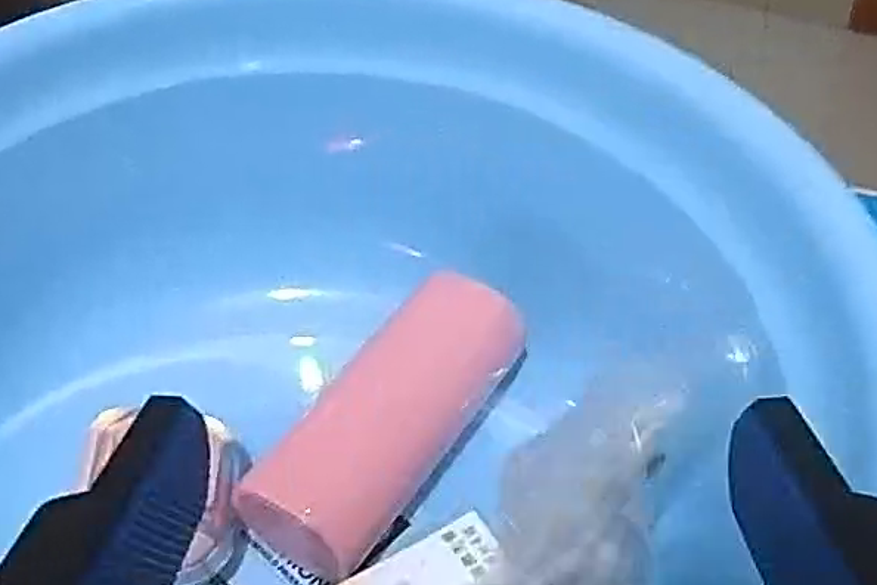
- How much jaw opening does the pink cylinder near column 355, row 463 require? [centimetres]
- Around 3.4cm across.
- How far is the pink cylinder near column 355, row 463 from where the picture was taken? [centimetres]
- Estimated at 20.8cm.
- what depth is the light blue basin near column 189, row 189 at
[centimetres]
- It's about 26.1cm away.
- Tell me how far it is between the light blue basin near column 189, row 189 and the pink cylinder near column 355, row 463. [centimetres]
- About 10.1cm, straight-line.
